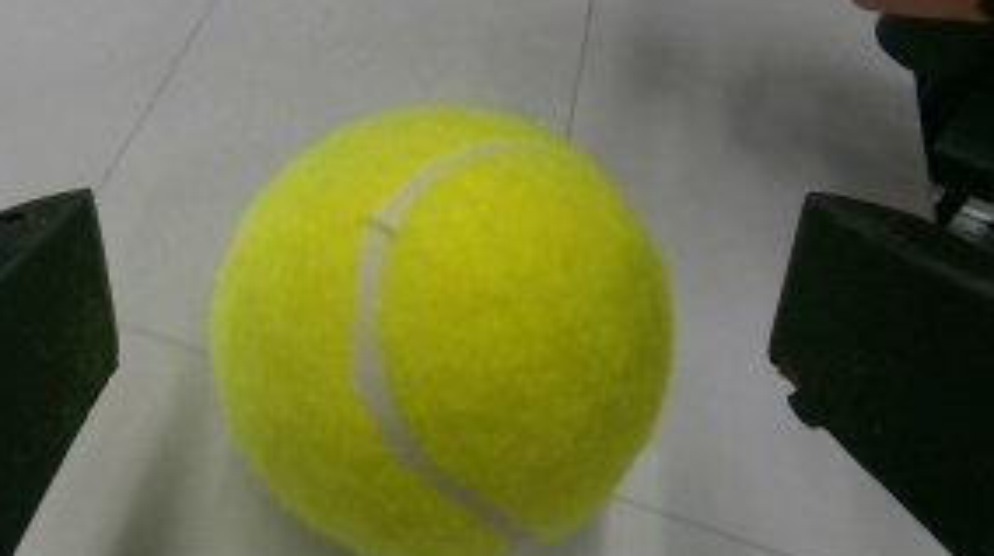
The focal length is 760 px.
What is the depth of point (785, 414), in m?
0.165
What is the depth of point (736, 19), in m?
0.235
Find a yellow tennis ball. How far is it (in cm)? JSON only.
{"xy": [442, 337], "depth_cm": 8.3}
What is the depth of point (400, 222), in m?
0.087
